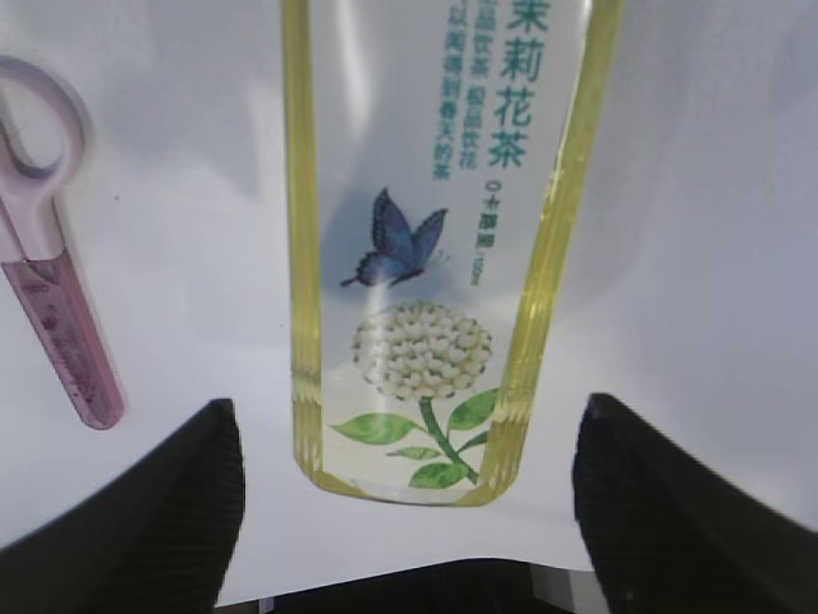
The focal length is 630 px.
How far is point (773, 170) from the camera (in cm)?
16.9
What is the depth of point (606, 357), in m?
0.204
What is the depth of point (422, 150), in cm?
10.6
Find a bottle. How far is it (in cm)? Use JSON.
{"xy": [441, 118], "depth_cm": 10.3}
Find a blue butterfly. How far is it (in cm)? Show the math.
Position in the image: (399, 259)
Edges: (373, 239), (427, 261)
Apparent span = sqrt((427 - 373)^2 + (261 - 239)^2) = 58 px
Physical span ≈ 1.1 cm
Depth = focal length * physical span / apparent span = 630 * 1.1 / 58 = 11.9 cm
